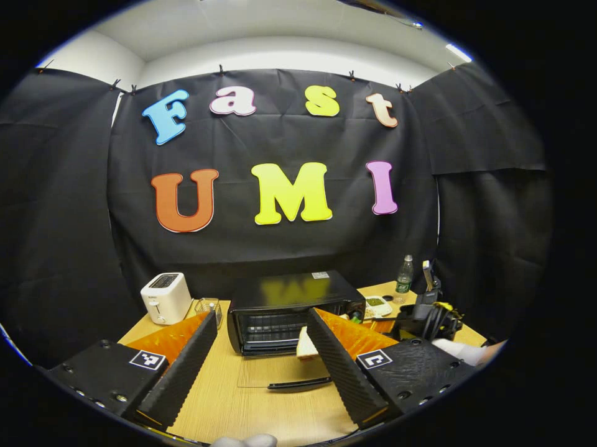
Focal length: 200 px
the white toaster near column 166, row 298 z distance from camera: 48.0cm.
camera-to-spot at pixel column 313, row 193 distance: 88.2cm.
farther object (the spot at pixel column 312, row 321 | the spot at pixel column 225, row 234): The spot at pixel column 225, row 234.
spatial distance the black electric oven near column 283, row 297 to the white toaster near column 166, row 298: 38.1cm.
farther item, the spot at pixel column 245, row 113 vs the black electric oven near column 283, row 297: The spot at pixel column 245, row 113.
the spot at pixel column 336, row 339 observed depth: 9.5cm.
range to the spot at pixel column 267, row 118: 83.7cm.
